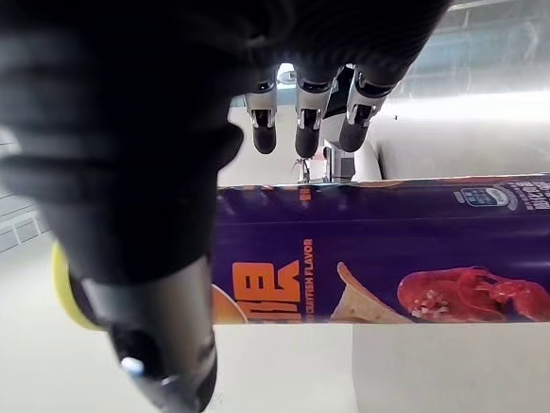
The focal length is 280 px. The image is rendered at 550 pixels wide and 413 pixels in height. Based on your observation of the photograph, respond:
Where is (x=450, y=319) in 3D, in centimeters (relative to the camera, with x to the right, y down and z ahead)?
(5.6, 3.6, 9.1)

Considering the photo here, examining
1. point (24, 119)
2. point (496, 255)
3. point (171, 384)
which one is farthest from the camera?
point (496, 255)

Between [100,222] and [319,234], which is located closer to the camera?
[100,222]

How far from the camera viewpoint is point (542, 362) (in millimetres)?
170

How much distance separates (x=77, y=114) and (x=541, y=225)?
123mm

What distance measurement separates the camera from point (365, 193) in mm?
103

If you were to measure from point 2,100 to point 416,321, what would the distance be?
113mm

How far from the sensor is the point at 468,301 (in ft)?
0.29

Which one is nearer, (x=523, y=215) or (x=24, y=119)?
(x=24, y=119)

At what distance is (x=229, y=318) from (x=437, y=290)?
6.9 centimetres

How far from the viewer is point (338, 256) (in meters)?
0.09

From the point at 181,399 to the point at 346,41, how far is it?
91mm

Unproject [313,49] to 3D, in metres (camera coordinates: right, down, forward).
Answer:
(0.008, -0.035, 0.063)

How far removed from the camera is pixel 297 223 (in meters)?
0.10

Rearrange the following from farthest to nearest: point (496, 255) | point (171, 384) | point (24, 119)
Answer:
point (496, 255), point (171, 384), point (24, 119)

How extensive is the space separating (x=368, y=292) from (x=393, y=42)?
70mm

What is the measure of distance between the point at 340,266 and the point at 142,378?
0.06m

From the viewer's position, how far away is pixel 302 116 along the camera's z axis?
0.538 feet

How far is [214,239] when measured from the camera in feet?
0.31

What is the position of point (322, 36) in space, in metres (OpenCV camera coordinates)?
(0.010, -0.035, 0.060)

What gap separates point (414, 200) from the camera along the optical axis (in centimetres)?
9.9

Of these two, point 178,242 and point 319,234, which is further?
point 319,234

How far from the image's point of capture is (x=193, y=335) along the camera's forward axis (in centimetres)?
6.4
